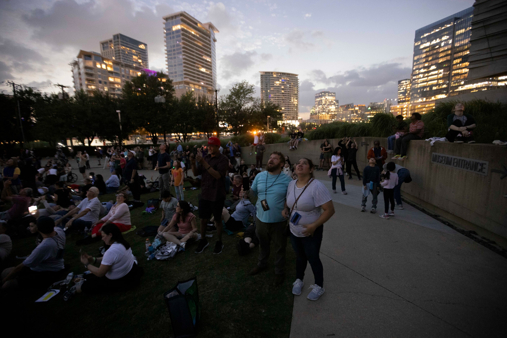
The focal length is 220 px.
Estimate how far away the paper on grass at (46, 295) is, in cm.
340.3
